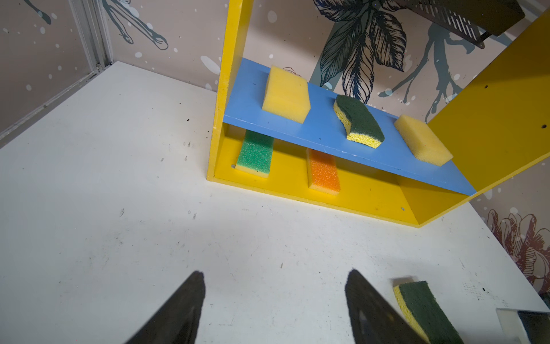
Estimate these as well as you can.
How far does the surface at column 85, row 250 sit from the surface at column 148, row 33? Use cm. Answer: around 48.5 cm
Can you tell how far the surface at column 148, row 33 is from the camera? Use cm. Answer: around 48.6 cm
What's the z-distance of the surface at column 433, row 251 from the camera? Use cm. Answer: around 44.3 cm
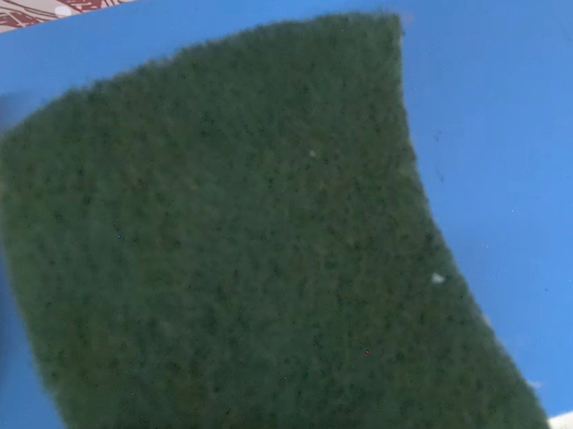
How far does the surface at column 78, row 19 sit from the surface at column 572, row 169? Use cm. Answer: around 21.4 cm
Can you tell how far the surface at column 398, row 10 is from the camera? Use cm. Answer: around 19.6 cm
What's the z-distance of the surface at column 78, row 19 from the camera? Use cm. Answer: around 22.9 cm
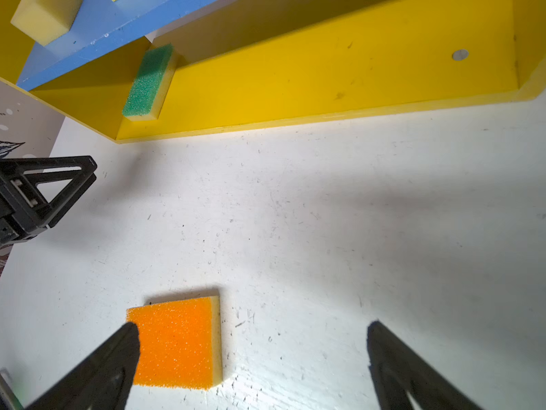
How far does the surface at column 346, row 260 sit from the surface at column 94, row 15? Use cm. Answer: around 30.2 cm
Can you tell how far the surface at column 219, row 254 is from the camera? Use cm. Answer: around 24.4 cm
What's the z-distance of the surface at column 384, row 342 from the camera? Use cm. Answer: around 8.7 cm
